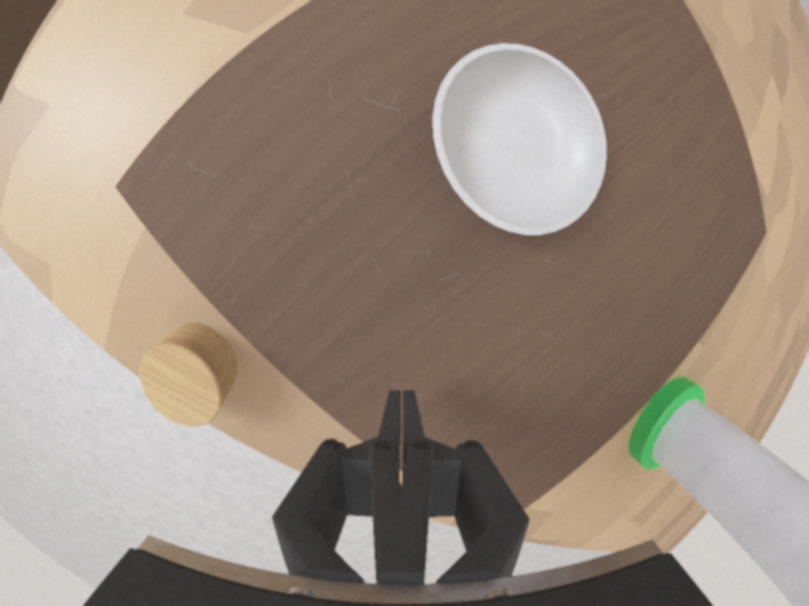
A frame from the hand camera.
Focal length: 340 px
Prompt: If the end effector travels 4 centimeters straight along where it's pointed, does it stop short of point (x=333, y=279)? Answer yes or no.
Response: no

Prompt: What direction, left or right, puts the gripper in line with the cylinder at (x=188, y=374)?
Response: left

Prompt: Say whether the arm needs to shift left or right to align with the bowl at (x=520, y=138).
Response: right

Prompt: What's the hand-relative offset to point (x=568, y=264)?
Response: 9.2 centimeters to the right / 6.5 centimeters up / 3.8 centimeters forward

